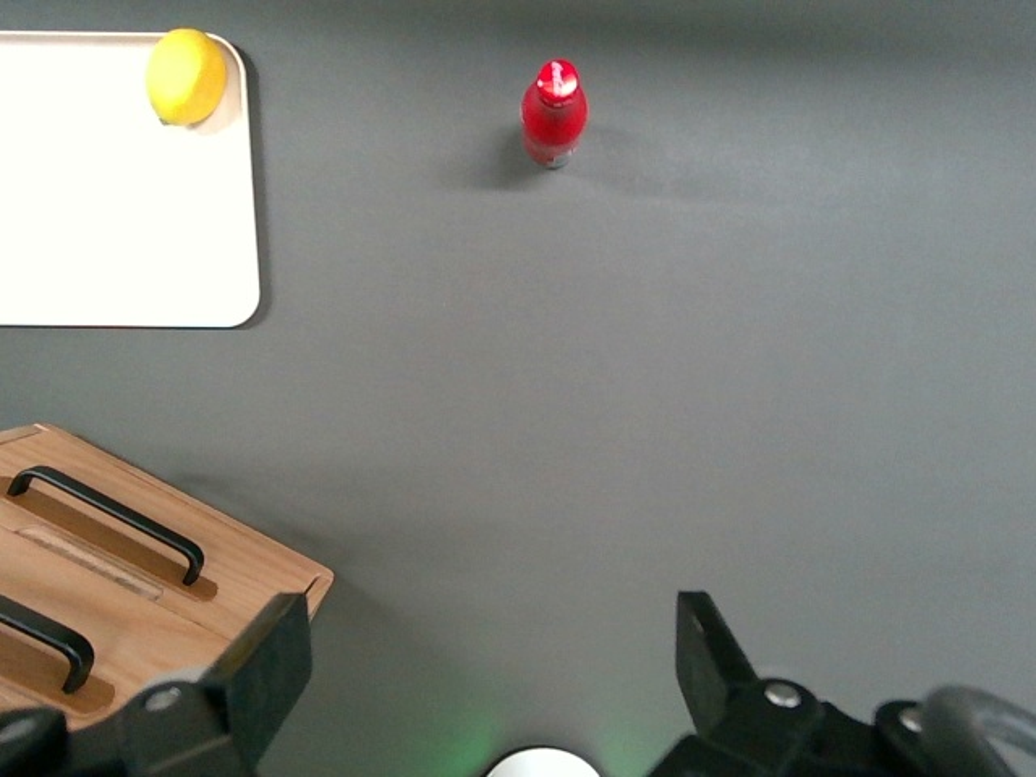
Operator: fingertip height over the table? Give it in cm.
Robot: 46.6 cm.
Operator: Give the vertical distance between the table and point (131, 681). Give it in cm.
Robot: 26.3 cm.
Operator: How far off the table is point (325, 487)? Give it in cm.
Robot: 0.0 cm.
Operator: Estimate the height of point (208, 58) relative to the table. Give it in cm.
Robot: 3.5 cm.
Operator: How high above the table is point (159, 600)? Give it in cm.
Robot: 18.9 cm.
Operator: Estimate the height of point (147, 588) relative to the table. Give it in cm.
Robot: 18.7 cm.
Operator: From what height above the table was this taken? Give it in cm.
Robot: 61.1 cm.
